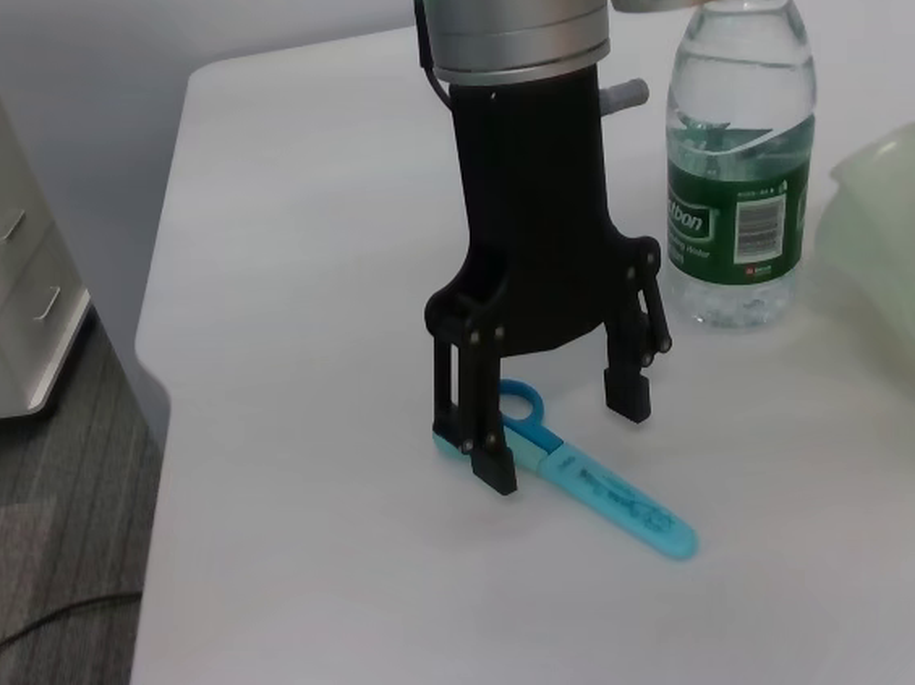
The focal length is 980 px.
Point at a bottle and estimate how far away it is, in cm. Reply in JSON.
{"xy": [744, 86], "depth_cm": 39.1}
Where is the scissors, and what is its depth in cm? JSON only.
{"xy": [541, 450], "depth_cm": 40.0}
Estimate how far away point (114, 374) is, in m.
1.741
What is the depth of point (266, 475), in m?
0.421
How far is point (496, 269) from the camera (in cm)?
34.2
